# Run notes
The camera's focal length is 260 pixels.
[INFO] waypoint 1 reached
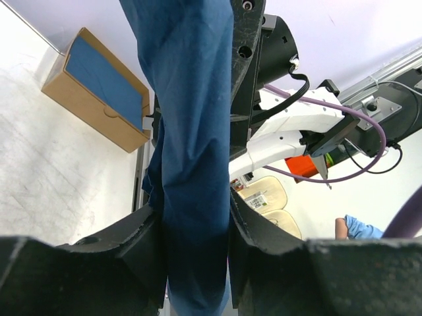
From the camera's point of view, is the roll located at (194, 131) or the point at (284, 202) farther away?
the point at (284, 202)
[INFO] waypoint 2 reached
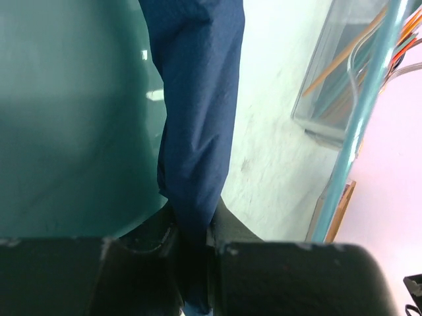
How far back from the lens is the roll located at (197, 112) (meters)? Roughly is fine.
about 0.07 m
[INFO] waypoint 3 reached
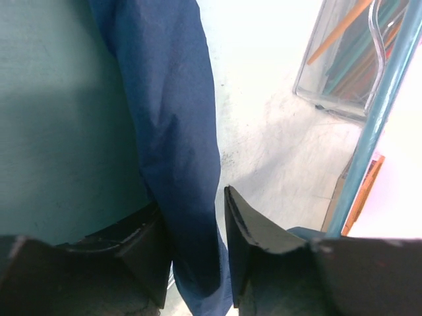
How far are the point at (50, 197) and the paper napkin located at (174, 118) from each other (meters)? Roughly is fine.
about 0.06 m
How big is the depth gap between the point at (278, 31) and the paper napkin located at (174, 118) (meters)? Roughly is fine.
about 0.08 m
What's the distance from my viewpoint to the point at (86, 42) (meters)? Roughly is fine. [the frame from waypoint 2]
about 0.09 m
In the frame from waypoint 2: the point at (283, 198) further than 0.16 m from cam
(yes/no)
yes
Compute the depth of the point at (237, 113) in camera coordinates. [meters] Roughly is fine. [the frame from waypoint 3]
about 0.18 m
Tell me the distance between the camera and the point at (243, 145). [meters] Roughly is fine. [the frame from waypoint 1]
about 0.18 m
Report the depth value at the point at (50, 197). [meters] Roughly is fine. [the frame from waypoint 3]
about 0.10 m
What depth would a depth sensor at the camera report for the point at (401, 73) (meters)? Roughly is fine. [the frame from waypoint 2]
about 0.41 m
